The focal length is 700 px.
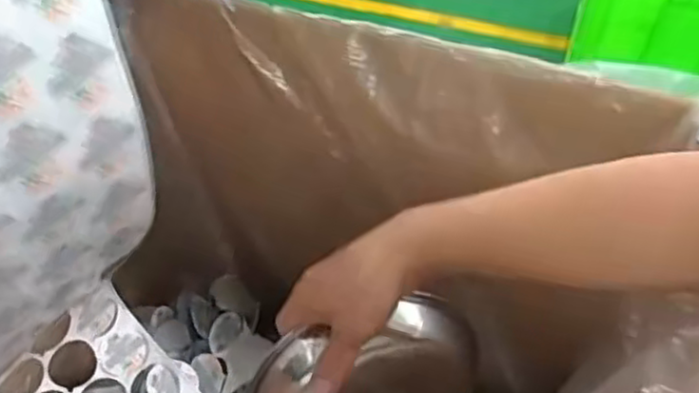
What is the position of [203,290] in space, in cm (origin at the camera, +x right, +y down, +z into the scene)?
(-18.4, 11.8, 85.6)

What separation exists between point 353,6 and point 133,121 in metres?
1.93

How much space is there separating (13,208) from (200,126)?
1.155 ft

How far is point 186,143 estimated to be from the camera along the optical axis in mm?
753

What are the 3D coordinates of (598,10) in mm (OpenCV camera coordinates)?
(530, -395, 1663)

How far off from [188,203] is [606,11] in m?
1.20

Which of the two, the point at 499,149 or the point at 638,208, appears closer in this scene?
the point at 638,208

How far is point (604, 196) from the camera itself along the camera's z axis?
41.3 centimetres

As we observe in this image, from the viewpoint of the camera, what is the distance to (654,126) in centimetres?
56.2

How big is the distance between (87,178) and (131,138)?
45 millimetres

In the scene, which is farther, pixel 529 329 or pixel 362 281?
pixel 529 329

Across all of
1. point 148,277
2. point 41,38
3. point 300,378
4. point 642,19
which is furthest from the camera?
point 642,19

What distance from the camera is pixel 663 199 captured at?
0.40m

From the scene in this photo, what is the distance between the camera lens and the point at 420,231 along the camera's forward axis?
43.8cm

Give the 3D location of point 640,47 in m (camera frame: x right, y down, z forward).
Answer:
(0.641, -0.326, 1.720)

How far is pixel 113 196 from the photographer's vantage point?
1.575 feet

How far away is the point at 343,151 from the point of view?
69.0 cm

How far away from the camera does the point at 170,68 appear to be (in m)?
0.70

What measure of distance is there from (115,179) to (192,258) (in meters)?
0.38

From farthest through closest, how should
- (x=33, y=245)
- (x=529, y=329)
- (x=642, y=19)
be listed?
(x=642, y=19) > (x=529, y=329) > (x=33, y=245)

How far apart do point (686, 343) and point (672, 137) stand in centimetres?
21.6

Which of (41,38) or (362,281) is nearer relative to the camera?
(41,38)

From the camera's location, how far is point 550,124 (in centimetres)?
58.3
